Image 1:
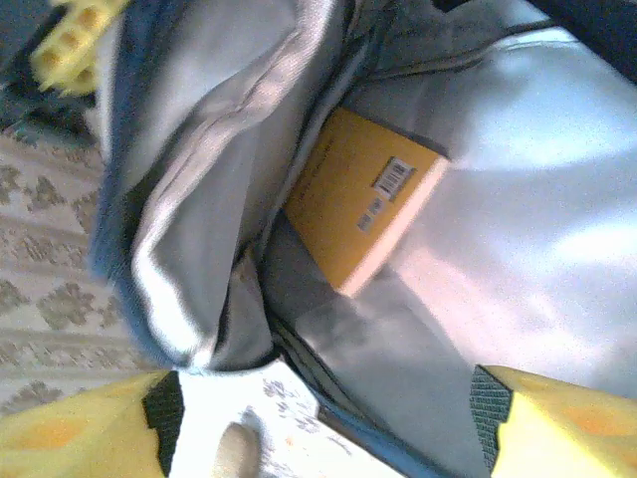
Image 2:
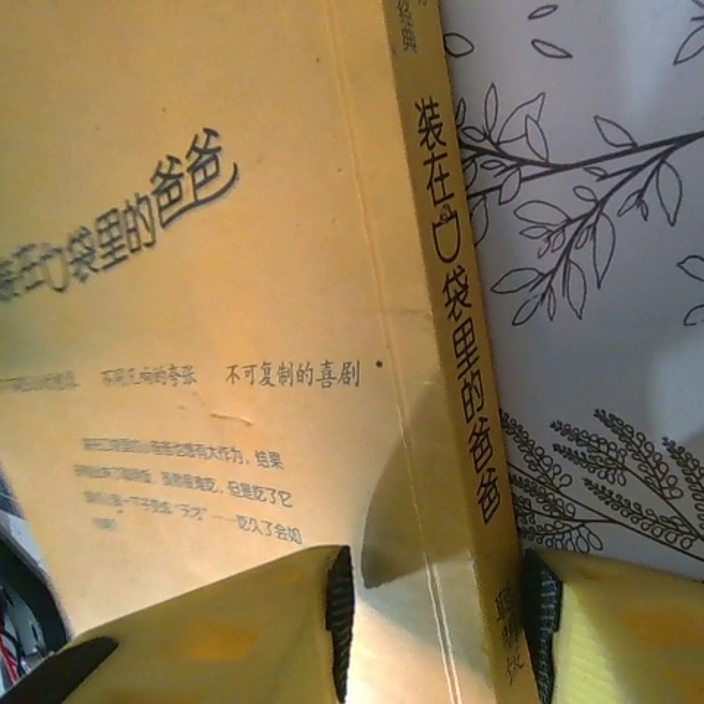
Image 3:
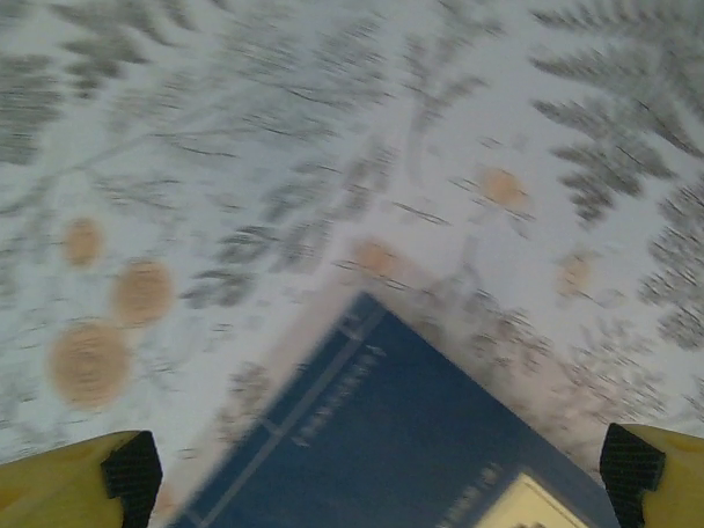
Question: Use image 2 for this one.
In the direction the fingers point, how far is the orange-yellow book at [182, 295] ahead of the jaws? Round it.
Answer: 3 cm

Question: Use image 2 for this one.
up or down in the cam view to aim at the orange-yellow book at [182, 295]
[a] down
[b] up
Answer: b

